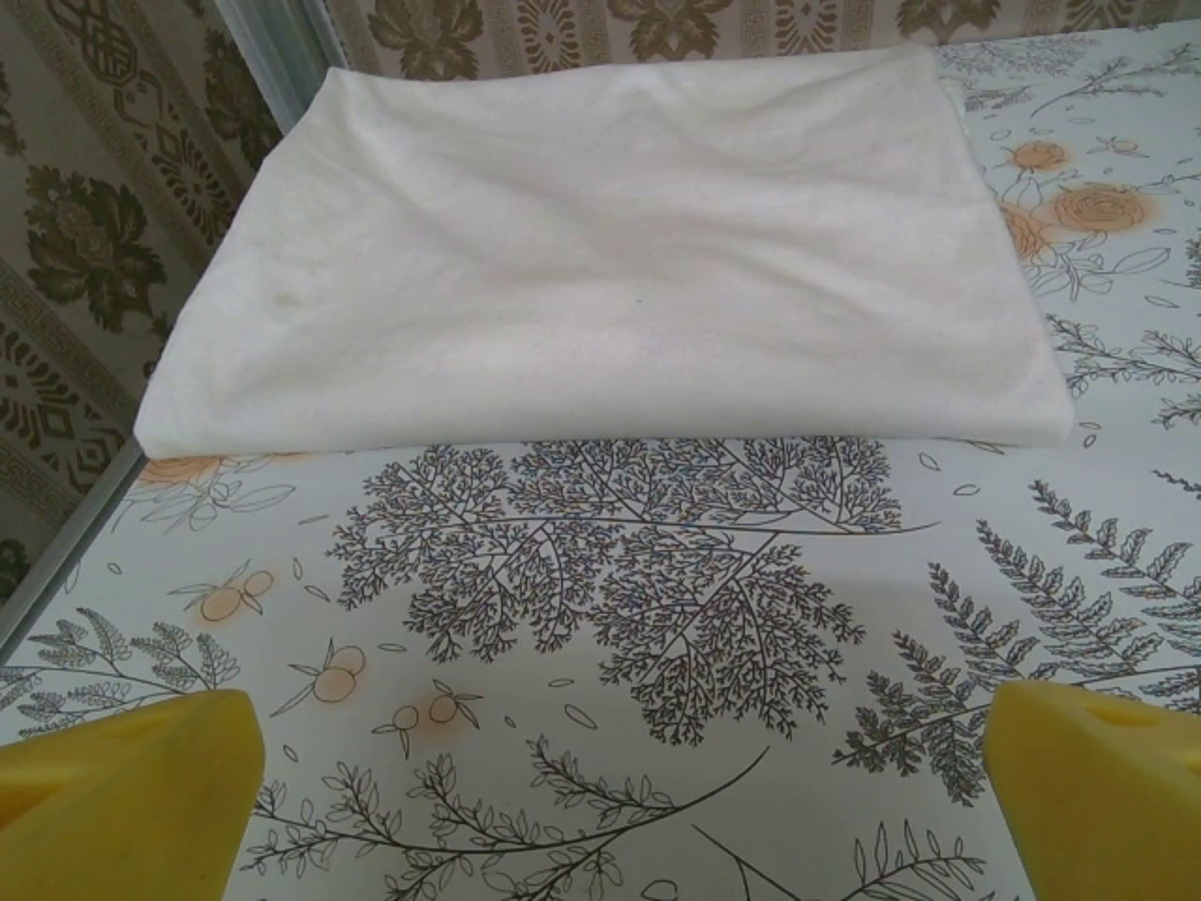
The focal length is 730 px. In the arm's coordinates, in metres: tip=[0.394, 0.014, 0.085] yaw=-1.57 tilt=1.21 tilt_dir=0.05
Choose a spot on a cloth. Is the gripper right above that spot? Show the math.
Cloth: pixel (747, 248)
Where the gripper would land: (671, 862)
Gap right in the image ~ 0.038 m
Gap up in the image ~ 0.164 m
Image right, in the arm's axes = (cos(yaw), sin(yaw)) = (cos(-1.57), sin(-1.57)) = (0.001, -1.000)
Image up, in the arm's axes = (-sin(yaw), cos(yaw)) = (1.000, 0.001)
Move = gap right * image right + gap up * image up = 0.038 * (0.001, -1.000) + 0.164 * (1.000, 0.001) = (0.164, -0.038) m
New position = tip + move = (0.394, 0.014) + (0.164, -0.038) = (0.558, -0.024) m
Length of the move = sqrt(0.164**2 + (-0.038)**2) = 0.168 m
Lined up (within 0.02 m)? 0.168 >= 0.02, so no
